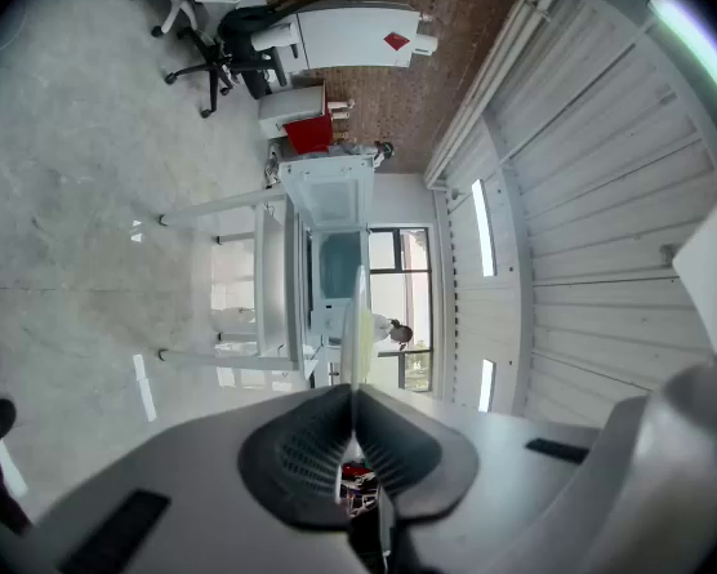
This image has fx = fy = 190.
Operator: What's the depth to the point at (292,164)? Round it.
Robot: 39 centimetres
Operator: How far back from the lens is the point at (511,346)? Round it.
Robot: 188 centimetres
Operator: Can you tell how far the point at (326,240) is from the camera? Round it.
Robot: 73 centimetres
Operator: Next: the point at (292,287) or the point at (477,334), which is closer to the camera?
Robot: the point at (292,287)
